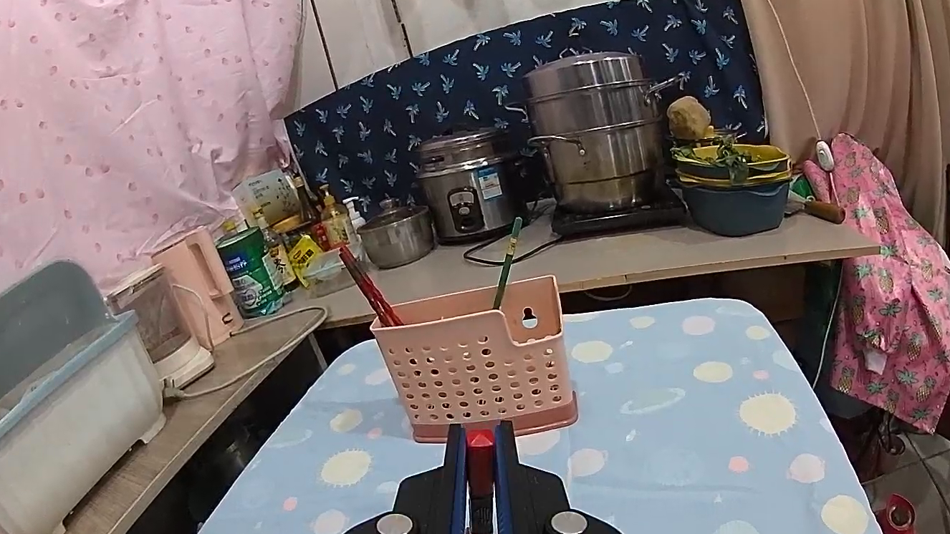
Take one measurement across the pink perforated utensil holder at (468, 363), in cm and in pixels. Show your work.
Real size ~ 17.7 cm
Edges: (393, 380), (565, 349)
Size in pixels = sqrt((565 - 393)**2 + (380 - 349)**2) = 175 px
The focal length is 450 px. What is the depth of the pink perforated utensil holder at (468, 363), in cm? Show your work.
Distance from the camera = focal length * real size / size in pixels = 450 * 17.7 / 175 = 45.5 cm
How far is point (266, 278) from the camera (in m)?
0.979
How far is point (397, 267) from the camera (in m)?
1.047
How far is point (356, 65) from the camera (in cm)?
122.7
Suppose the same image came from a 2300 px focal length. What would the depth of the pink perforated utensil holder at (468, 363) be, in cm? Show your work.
Distance from the camera = focal length * real size / size in pixels = 2300 * 17.7 / 175 = 232.6 cm
